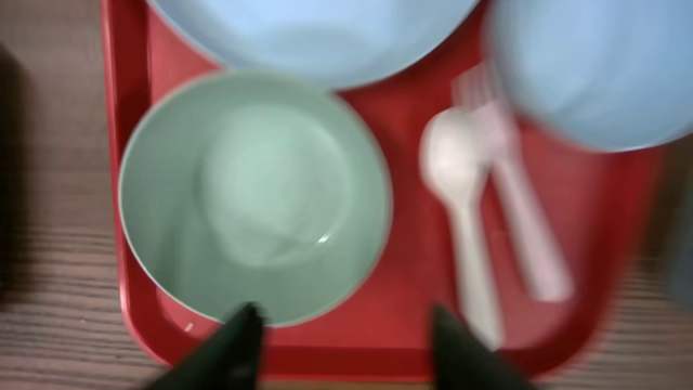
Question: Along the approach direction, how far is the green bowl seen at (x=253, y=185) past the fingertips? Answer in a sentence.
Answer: Depth-wise, along the approach, the green bowl seen at (x=253, y=185) lies in front of the fingers by 10.8 centimeters.

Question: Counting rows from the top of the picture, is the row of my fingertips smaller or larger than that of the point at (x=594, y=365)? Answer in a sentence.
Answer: The row number is smaller for the fingertips.

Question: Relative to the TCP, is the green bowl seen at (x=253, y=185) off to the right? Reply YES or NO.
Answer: NO

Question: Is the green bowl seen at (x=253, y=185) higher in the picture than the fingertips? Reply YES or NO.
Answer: YES.

